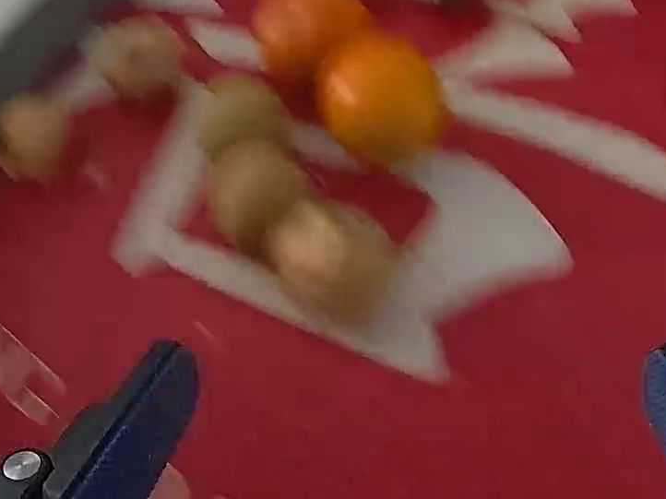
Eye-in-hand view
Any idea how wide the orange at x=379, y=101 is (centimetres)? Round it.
Around 3 centimetres.
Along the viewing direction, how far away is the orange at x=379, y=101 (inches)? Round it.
Around 6 inches.
